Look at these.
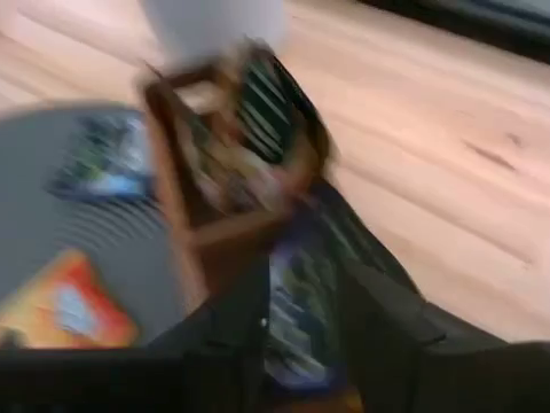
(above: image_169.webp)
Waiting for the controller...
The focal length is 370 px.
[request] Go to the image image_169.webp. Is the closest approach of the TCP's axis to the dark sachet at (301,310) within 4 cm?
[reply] yes
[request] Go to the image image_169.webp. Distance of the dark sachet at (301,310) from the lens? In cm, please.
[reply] 12.8
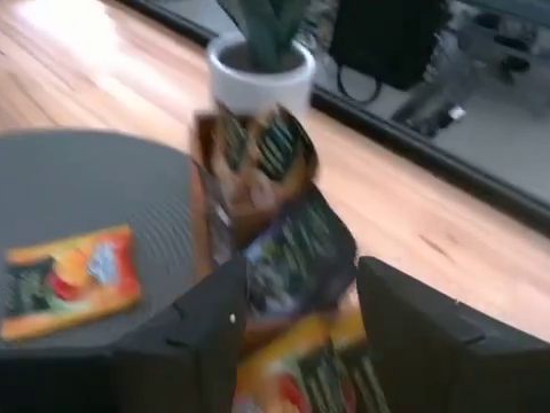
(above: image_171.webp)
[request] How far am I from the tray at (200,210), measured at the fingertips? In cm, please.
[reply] 12.9
